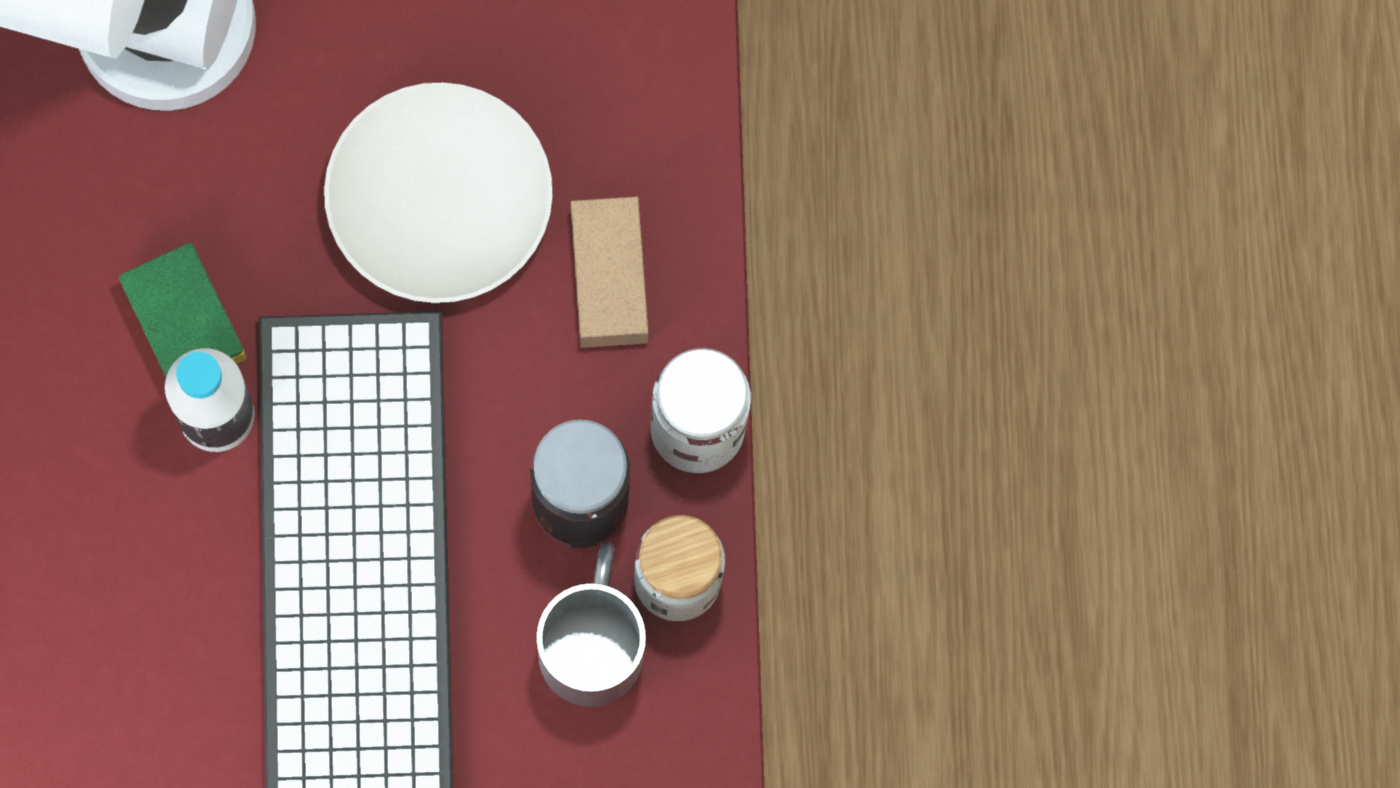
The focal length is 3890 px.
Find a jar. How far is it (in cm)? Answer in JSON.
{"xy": [699, 410], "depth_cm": 265.3}
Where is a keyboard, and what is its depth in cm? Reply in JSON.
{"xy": [355, 551], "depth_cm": 273.5}
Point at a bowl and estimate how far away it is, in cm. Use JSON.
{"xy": [438, 192], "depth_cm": 280.2}
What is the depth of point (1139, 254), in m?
3.717
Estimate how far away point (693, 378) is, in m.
2.658
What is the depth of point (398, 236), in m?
2.795
